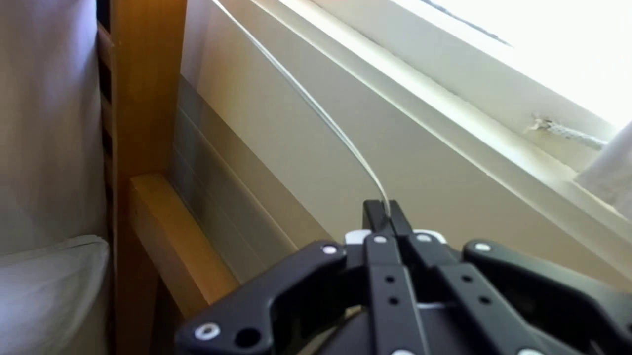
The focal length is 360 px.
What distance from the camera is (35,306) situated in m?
0.510

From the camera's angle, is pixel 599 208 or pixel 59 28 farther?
pixel 59 28

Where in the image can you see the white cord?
(339, 132)

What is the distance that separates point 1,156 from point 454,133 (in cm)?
51.1

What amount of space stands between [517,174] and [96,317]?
2.127 ft

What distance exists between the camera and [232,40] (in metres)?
0.397

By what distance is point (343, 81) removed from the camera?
30.1cm

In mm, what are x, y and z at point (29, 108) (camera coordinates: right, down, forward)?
(-337, -83, 424)

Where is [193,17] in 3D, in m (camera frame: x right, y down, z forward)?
(-0.152, -0.199, 0.445)

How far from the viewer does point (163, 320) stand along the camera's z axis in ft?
2.393

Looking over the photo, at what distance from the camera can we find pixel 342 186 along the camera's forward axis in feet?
1.057

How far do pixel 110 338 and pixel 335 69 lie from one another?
2.160 feet

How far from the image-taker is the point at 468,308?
8.6 cm

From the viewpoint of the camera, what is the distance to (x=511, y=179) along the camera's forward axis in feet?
0.750

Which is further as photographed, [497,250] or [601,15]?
[601,15]

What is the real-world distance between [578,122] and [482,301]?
0.680 feet

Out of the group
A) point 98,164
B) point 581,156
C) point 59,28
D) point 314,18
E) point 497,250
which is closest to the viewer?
point 497,250

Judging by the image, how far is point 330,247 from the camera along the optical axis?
0.396 feet
